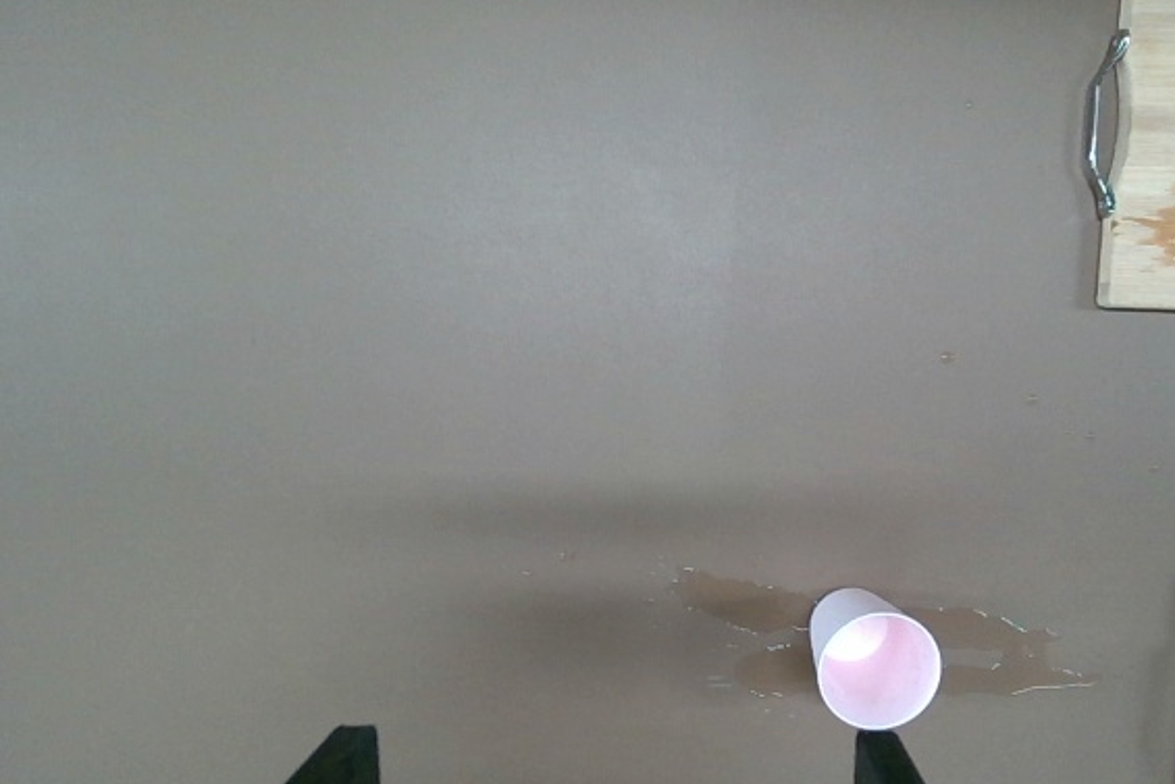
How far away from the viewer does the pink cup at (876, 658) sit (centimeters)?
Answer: around 56.0 centimeters
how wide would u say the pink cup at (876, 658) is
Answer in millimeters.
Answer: around 86 millimeters
